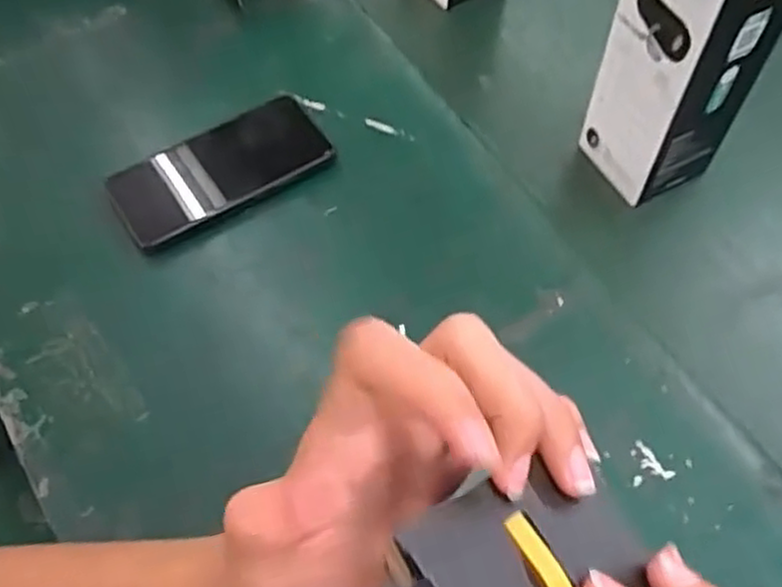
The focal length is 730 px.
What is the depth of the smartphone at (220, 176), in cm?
54.7
